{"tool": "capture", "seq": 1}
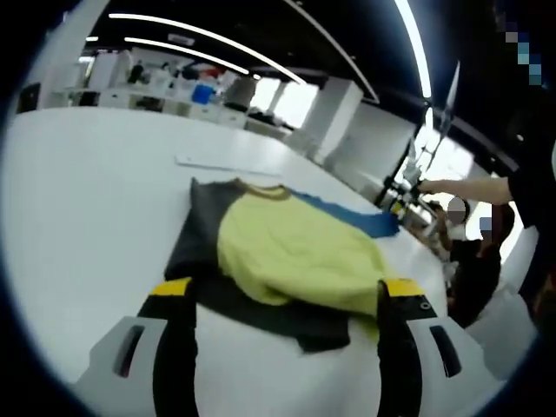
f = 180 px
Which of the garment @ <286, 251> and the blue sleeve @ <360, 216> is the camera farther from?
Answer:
The blue sleeve is more distant.
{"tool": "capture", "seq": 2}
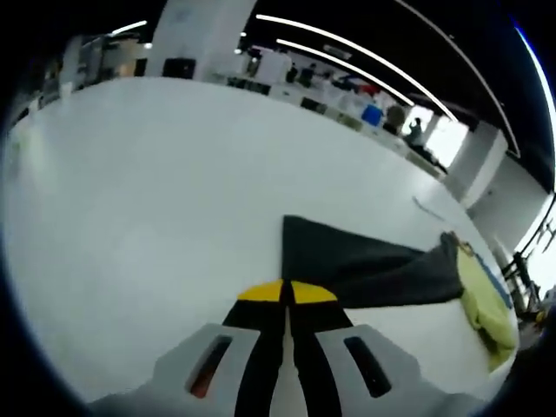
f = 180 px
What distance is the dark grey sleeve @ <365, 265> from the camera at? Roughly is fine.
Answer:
152 mm.
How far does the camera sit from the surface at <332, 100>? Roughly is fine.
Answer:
Around 1877 mm.
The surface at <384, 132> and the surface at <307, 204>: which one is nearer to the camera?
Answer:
The surface at <307, 204>.
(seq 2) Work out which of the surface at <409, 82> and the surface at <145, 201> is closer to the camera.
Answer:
Closer: the surface at <145, 201>
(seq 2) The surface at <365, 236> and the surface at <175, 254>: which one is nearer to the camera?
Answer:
The surface at <175, 254> is nearer.
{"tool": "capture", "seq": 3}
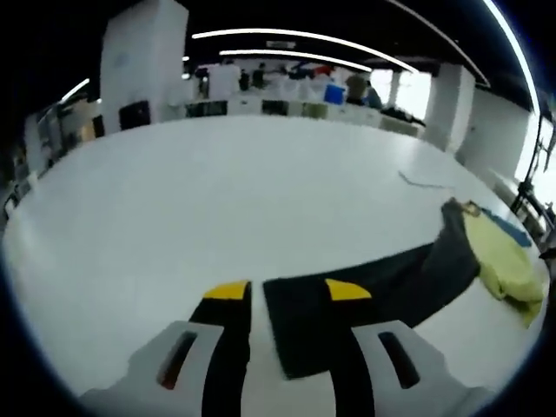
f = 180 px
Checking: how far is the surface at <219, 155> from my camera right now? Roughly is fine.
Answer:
Roughly 358 mm.
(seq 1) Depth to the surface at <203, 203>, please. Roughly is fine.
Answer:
Estimated at 237 mm.
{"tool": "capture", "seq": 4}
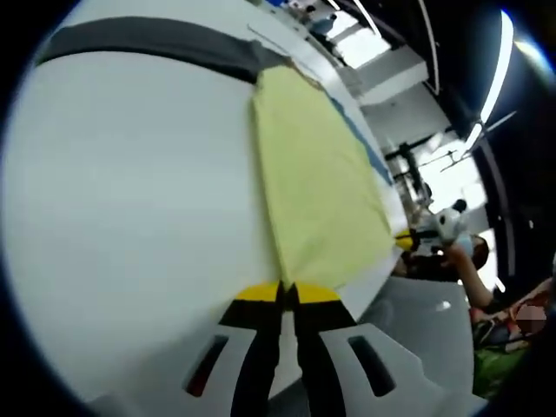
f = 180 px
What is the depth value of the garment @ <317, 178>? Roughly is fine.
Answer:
Roughly 206 mm from the viewpoint.
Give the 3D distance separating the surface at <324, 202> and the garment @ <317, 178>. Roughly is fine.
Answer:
They're about 29 mm apart.
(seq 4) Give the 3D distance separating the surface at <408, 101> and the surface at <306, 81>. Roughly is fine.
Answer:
~4909 mm
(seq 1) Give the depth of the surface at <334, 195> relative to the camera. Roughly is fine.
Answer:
It's roughly 581 mm from the lens.
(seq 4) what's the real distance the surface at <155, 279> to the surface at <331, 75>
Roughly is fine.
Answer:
~937 mm
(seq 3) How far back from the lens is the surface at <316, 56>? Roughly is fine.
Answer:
4346 mm from the camera.
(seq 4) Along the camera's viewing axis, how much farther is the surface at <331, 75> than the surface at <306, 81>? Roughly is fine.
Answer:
Just about 361 mm.
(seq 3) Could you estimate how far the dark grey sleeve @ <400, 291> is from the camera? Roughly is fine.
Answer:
Roughly 140 mm from the viewpoint.
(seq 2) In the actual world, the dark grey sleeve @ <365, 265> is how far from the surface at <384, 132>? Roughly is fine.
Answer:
Straight line: 2345 mm.
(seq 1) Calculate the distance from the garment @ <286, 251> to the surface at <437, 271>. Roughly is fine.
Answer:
552 mm or so.
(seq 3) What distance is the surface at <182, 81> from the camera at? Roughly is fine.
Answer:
The depth is 1537 mm.
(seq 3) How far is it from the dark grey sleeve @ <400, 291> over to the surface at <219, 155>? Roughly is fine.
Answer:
Around 379 mm, point to point.
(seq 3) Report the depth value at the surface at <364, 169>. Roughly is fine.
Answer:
About 362 mm.
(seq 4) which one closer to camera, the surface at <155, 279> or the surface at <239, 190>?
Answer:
Closer: the surface at <155, 279>
